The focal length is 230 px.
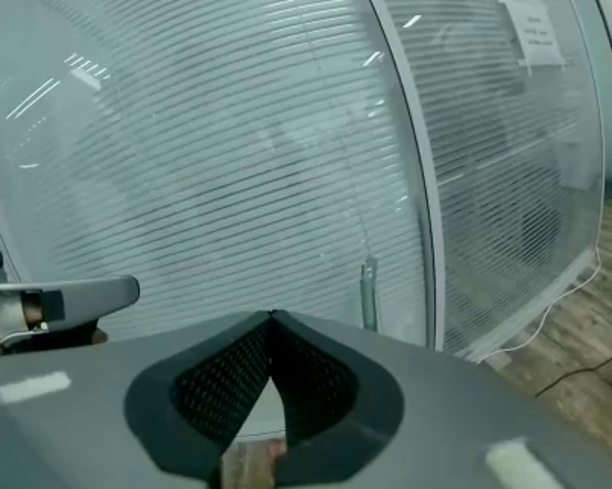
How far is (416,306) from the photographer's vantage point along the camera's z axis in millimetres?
718

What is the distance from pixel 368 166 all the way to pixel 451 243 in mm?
360

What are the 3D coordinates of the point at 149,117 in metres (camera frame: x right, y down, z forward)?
(-0.350, -0.278, 0.391)

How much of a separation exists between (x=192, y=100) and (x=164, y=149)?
0.420ft

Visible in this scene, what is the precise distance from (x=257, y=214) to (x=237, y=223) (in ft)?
0.171

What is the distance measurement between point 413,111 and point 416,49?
0.576 ft

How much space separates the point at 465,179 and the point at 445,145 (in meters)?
0.123

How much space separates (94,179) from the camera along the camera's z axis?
40.6 centimetres

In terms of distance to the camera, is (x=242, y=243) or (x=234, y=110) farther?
(x=242, y=243)

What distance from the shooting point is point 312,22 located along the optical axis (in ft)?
1.238

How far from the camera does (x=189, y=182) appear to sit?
1.525 ft

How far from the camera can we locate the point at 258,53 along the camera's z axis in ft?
1.276

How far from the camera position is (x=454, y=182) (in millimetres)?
576

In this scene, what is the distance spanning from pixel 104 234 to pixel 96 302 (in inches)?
19.43

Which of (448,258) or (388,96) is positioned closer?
(388,96)

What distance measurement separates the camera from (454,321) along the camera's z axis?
30.62 inches

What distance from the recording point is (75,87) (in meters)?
0.309

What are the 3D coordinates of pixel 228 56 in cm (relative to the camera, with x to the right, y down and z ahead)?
(-16.1, -40.7, 37.8)

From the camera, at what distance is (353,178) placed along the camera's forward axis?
0.536 meters

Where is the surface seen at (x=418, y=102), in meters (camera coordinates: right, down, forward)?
(0.274, -0.318, 0.453)
